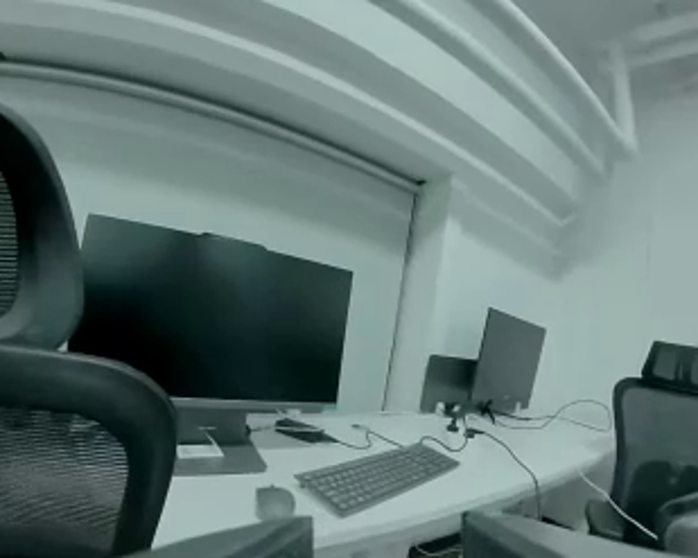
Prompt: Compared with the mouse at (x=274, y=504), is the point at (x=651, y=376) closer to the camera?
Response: No

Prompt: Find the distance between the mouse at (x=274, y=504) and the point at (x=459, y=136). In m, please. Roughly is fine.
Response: About 1.55 meters

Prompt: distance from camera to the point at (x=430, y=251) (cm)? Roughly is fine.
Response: About 143 centimeters

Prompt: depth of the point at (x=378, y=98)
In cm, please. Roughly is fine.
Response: About 131 centimeters

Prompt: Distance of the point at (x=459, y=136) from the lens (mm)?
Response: About 1477 millimeters

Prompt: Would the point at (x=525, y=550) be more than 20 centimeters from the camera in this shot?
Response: No

